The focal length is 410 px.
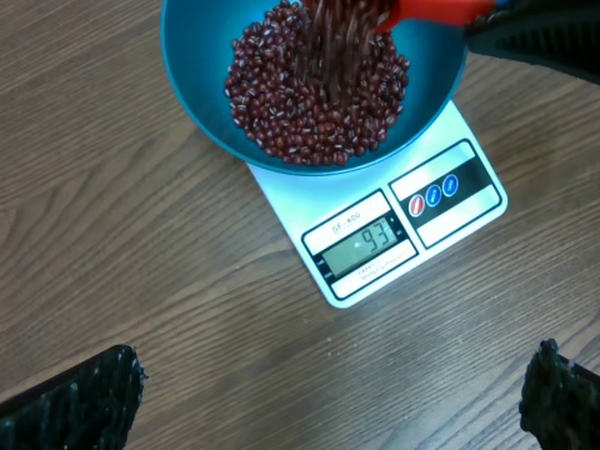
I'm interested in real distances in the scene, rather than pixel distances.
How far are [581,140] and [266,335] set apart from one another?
0.941ft

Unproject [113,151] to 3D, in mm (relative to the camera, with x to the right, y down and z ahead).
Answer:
(-146, -58, 334)

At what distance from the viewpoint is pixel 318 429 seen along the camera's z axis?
0.297m

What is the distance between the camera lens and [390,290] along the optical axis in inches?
11.86

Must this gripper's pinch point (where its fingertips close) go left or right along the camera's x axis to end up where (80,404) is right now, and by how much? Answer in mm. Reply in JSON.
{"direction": "left", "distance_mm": 49}

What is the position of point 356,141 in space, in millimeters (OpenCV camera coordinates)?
(37, -54, 263)

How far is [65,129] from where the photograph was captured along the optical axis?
340mm

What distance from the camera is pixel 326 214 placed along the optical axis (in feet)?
0.951

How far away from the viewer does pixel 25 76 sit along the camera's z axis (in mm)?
348

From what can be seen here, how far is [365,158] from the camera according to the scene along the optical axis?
26.2cm

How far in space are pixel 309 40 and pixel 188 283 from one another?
194mm

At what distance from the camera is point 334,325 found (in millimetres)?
303

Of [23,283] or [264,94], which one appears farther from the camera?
[23,283]

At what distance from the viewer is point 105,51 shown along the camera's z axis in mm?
344

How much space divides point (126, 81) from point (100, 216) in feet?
0.361

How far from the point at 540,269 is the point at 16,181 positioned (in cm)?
41.3

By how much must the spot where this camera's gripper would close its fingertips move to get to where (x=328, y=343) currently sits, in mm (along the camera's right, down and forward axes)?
(13, 54, 208)

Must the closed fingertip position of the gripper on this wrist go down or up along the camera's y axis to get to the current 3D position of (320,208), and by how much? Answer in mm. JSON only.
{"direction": "up", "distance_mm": 46}

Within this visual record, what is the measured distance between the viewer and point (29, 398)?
0.234 ft

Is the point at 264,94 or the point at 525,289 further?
the point at 525,289

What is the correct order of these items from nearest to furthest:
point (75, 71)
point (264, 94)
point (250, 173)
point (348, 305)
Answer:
1. point (264, 94)
2. point (348, 305)
3. point (250, 173)
4. point (75, 71)

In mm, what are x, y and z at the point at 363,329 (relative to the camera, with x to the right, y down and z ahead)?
(48, 78, 301)

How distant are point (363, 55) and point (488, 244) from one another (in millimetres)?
165

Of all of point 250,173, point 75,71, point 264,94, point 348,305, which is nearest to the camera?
point 264,94

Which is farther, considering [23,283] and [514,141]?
[23,283]

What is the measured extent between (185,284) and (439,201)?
0.654 feet

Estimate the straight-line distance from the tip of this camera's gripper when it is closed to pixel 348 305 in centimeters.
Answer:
19.8
